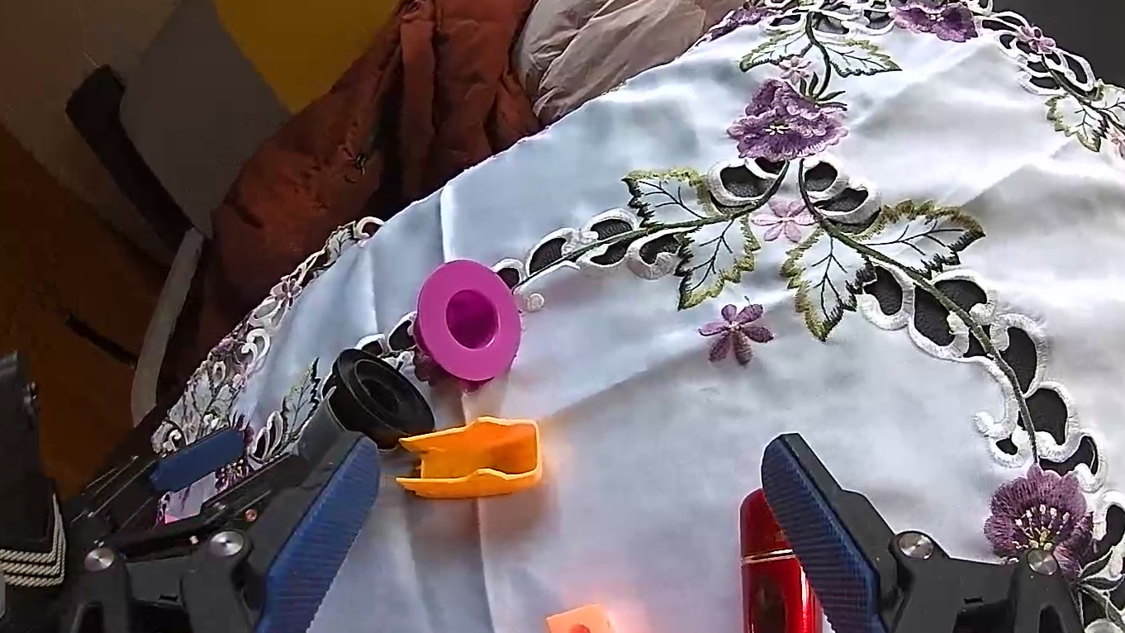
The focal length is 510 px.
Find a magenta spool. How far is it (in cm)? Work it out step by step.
Pixel: (470, 328)
Endpoints: (463, 379), (473, 261)
Span in pixels = sqrt((473 - 463)**2 + (379 - 261)**2) = 118 px
Actual span ~ 5.6 cm
Depth = focal length * actual span / span in pixels = 510 * 5.6 / 118 = 24.2 cm
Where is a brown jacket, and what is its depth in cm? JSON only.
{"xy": [433, 101], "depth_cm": 51.8}
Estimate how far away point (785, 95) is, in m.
0.25
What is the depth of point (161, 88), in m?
0.69
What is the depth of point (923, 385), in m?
0.15
